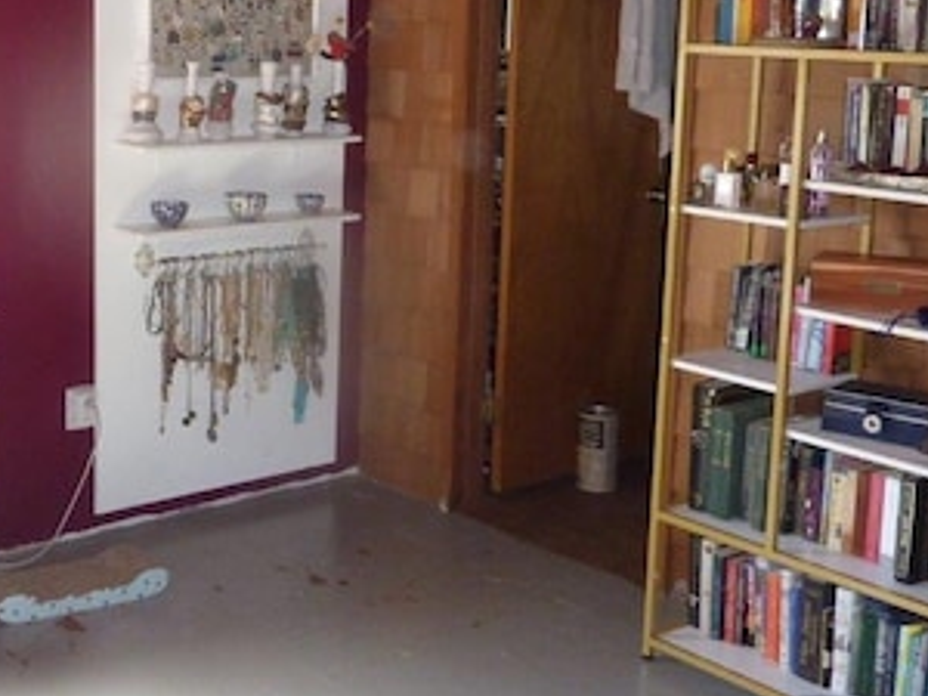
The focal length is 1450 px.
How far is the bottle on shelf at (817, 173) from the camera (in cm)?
309.6
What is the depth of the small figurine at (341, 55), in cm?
438.3
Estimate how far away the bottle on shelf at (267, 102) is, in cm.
421.1
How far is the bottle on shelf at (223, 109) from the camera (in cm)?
413.1
